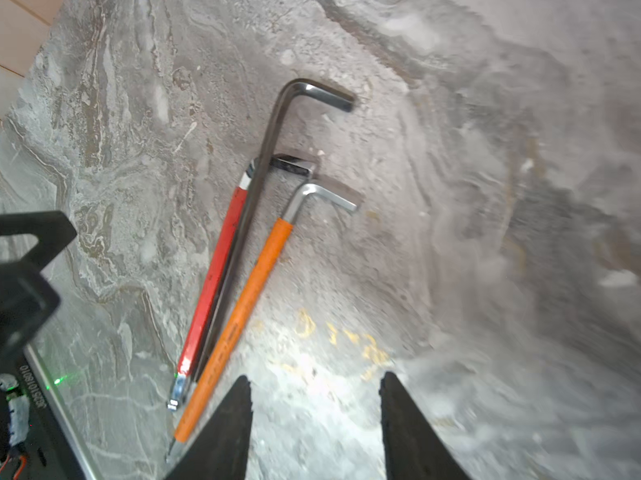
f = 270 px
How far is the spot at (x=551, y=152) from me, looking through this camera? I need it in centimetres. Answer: ~14.0 centimeters
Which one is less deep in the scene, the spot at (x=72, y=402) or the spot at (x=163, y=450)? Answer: the spot at (x=163, y=450)
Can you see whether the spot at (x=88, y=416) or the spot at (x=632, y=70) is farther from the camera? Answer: the spot at (x=88, y=416)
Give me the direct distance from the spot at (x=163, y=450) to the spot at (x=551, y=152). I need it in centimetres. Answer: ~30.3 centimeters
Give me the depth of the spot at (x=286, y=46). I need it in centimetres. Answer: ~18.8 centimeters
